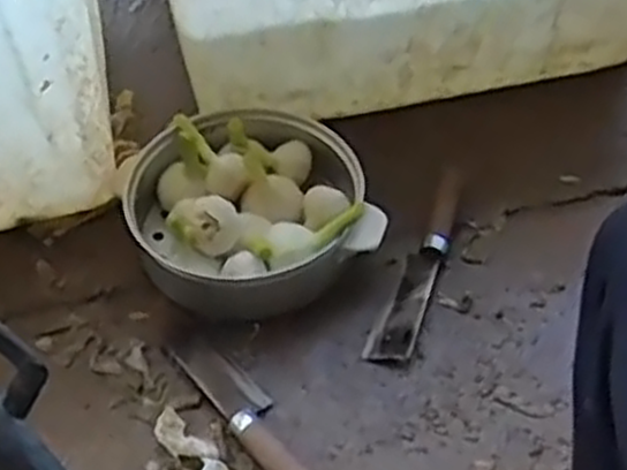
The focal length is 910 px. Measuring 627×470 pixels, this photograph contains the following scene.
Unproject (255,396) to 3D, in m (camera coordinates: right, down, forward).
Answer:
(-0.053, 0.145, 0.819)

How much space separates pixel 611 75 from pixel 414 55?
0.245 m

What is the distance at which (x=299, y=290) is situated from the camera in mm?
862

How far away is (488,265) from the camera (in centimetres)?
89.6

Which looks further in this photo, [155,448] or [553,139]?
[553,139]

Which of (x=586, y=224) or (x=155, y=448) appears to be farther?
(x=586, y=224)

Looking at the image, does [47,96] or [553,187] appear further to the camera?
[553,187]

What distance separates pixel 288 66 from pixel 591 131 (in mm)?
329

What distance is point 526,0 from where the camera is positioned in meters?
0.882

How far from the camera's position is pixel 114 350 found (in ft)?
2.785

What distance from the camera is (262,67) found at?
0.932 meters

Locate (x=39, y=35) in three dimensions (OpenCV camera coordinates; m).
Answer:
(-0.232, -0.169, 0.751)

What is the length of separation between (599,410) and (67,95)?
0.550m

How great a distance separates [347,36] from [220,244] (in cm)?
24.8

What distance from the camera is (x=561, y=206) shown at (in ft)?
3.147

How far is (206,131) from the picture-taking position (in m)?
0.950

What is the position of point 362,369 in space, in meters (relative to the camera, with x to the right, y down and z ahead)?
(0.044, 0.123, 0.842)

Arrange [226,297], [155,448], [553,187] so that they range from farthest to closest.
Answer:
1. [553,187]
2. [226,297]
3. [155,448]

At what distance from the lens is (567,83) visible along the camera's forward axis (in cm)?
101.5

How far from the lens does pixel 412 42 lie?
3.018ft

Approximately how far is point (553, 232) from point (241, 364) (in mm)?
344

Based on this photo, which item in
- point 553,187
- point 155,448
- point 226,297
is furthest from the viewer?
point 553,187

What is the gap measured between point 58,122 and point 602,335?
0.558 meters
